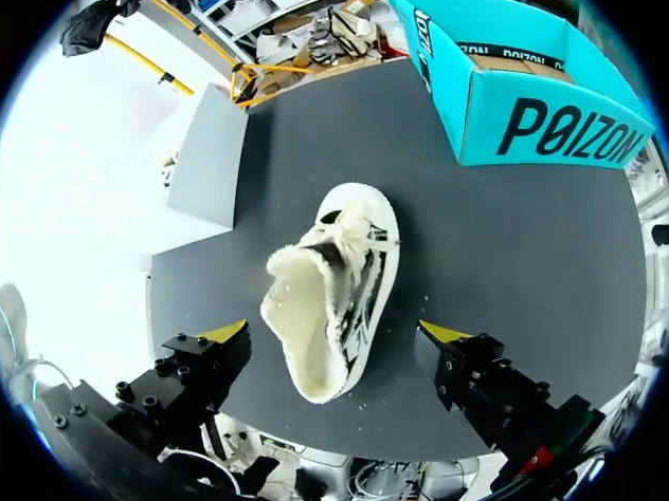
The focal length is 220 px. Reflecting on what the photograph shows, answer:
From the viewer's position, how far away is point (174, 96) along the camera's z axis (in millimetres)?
1030

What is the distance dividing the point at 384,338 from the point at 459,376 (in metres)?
0.19

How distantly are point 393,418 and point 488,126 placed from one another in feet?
1.16

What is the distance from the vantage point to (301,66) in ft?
4.79

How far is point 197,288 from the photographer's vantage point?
0.39 meters

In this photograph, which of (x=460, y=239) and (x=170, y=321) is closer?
(x=460, y=239)

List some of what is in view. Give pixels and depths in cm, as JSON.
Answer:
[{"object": "shoebox", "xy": [484, 110], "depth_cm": 14.0}, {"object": "shoe", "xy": [333, 288], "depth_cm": 15.6}]

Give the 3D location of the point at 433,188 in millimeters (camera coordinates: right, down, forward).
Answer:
(123, -77, 252)

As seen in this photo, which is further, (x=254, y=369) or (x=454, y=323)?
(x=254, y=369)

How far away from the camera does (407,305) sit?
0.24 m

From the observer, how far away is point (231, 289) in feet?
1.15

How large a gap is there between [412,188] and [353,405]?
29.1 centimetres

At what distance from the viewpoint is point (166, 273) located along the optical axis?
45.6cm

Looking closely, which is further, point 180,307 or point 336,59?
point 336,59

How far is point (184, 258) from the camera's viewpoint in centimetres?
42.4

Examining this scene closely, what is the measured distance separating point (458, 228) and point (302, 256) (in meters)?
0.19

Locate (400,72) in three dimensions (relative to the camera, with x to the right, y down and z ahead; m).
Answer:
(0.120, -0.324, 0.297)

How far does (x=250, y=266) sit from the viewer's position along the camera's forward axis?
1.113ft
